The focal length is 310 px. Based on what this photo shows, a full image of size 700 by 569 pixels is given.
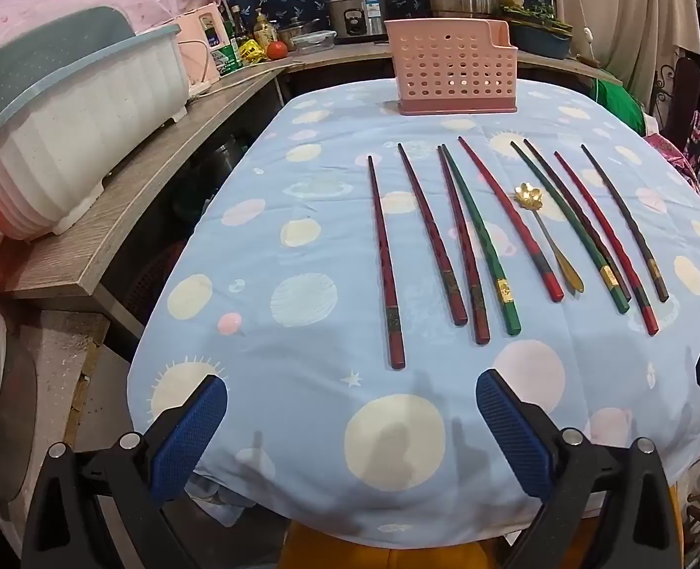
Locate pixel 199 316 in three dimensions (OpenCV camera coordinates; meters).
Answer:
(-0.117, 0.025, 0.217)

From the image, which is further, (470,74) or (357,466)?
(470,74)

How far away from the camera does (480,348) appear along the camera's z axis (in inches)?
6.45

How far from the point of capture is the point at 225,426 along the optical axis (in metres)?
0.159

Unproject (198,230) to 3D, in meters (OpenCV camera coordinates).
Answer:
(-0.162, -0.058, 0.295)

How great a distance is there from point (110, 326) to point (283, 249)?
22.8 cm

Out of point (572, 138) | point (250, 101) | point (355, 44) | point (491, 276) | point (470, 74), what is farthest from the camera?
point (355, 44)

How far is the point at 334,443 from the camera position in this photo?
0.146m

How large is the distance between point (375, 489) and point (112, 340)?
1.086 ft

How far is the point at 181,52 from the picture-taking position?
51.6 centimetres

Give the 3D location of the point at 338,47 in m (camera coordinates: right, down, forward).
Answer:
(-0.040, -0.830, 0.833)

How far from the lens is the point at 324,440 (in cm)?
14.8

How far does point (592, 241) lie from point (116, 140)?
1.756ft

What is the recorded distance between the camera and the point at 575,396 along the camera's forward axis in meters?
0.130

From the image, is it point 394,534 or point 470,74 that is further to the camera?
point 470,74

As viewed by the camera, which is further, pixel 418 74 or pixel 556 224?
pixel 418 74

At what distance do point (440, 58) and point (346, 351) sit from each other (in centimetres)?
38.8

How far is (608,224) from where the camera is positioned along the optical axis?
0.637ft

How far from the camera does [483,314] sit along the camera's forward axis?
17.2cm

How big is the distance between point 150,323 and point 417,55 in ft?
1.436

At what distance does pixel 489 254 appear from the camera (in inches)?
7.91

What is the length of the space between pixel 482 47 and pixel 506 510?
18.93 inches

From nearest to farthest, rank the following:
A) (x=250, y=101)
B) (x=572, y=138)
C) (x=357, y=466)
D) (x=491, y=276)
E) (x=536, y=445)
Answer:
(x=536, y=445)
(x=357, y=466)
(x=491, y=276)
(x=572, y=138)
(x=250, y=101)
